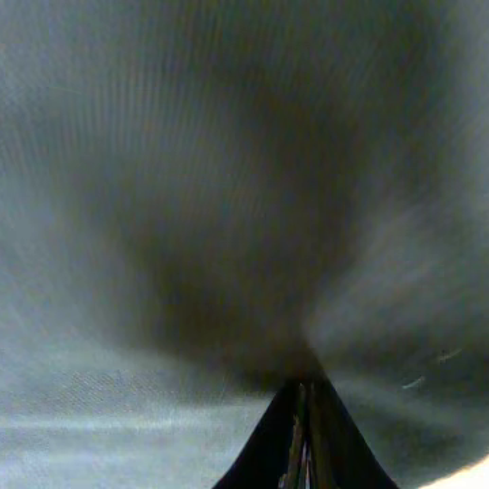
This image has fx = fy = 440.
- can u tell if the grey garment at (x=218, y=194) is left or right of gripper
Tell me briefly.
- Left, that's it.
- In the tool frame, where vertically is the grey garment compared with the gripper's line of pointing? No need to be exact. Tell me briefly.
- Just 50mm up.
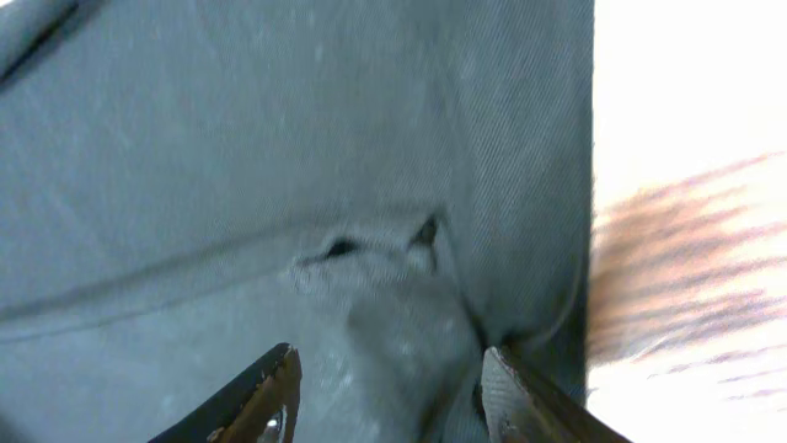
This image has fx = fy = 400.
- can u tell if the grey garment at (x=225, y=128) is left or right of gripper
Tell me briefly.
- Left, that's it.
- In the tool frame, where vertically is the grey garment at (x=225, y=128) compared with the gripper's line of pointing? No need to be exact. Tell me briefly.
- Just 40mm up.
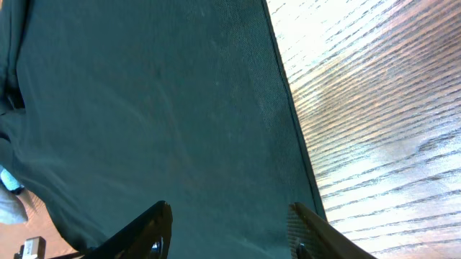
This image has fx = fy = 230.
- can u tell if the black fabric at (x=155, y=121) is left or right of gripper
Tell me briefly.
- Left, that's it.
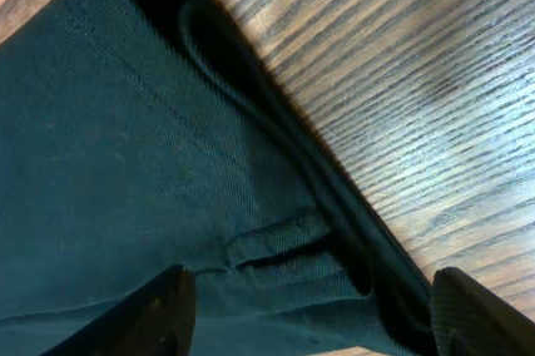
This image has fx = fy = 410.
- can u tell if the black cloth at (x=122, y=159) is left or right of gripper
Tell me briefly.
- Left, that's it.
